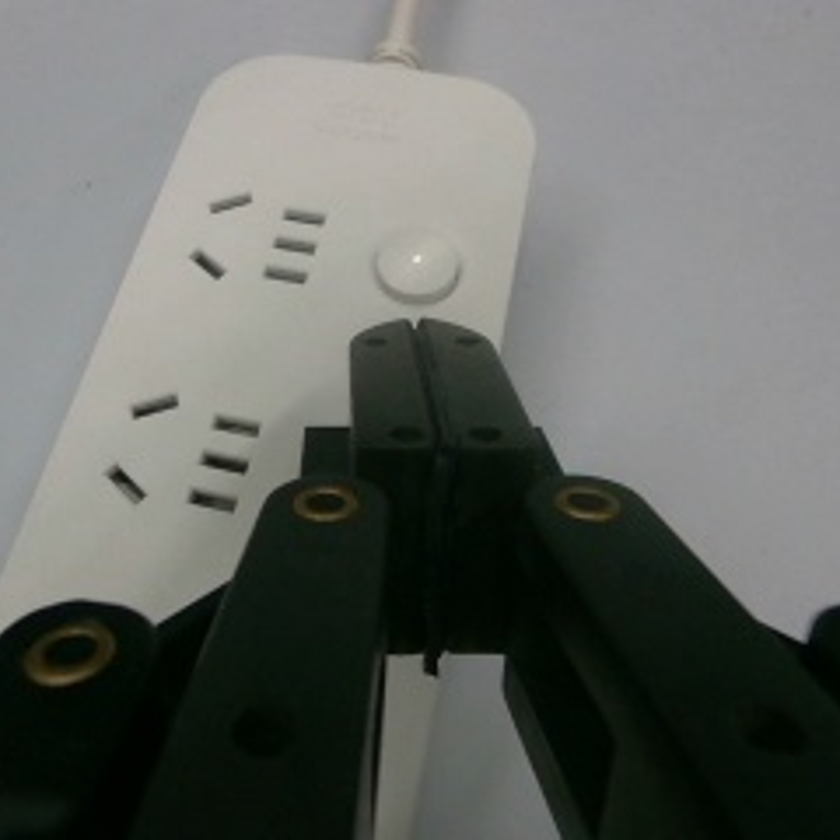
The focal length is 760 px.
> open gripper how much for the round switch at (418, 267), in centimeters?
1.5
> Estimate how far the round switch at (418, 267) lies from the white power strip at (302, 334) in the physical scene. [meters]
0.024
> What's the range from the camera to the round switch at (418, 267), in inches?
5.3
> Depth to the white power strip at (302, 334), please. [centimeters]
13.3
